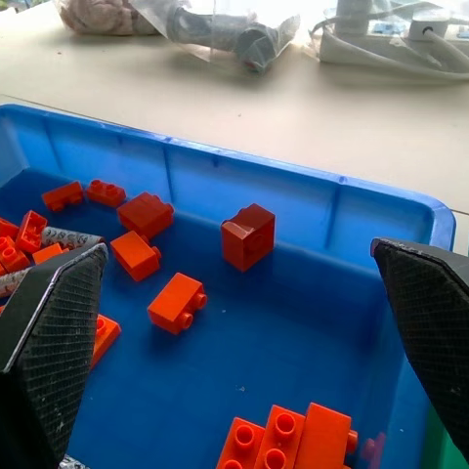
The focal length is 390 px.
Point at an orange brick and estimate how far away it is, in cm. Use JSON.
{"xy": [243, 440], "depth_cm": 16.5}
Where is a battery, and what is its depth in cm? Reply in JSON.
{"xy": [0, 287], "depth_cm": 24.5}
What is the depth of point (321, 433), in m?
0.159
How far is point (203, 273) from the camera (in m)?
0.249
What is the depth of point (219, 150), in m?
0.239
